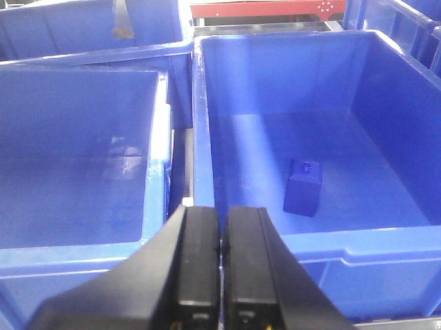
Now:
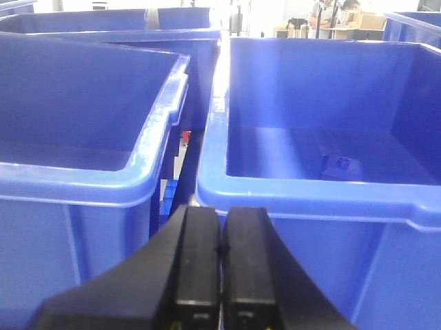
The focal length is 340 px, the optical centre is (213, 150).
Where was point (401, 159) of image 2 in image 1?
[358, 139]
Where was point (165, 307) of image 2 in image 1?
on the gripper
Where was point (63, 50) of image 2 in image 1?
[49, 78]
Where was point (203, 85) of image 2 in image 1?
[182, 91]
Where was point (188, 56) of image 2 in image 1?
[166, 75]
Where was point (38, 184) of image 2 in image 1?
[81, 263]
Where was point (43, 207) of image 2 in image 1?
[86, 275]
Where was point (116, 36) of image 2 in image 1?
[96, 58]
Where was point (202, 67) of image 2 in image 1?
[179, 76]
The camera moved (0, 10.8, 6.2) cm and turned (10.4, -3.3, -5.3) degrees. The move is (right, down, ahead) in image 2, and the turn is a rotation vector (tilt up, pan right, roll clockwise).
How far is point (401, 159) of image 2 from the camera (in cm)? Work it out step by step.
In image 1: (358, 139)
Lens distortion: small
Without the rotation = (358, 139) rotated by (-10.4, 3.3, 5.3) degrees = (382, 217)
Disparity in y = 217 - 159 = 58 px
Pixels from centre = 217 - 150 = 67 px
Depth = (focal length * move down - pixels from centre * move ahead) / disparity = (340 * 10.8 - 67 * 6.2) / 58 = (3672 - 415.4) / 58 = 3256.6 / 58 = 56.1 cm
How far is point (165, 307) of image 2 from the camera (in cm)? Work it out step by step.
In image 1: it moves with the camera, so can't triangulate
Depth ≈ 6.7 cm
